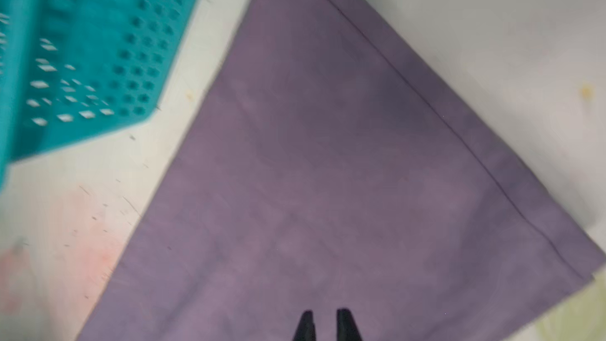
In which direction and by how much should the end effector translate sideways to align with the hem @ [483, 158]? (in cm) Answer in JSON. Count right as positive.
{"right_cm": 8.6}
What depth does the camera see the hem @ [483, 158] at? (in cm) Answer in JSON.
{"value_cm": 14.9}
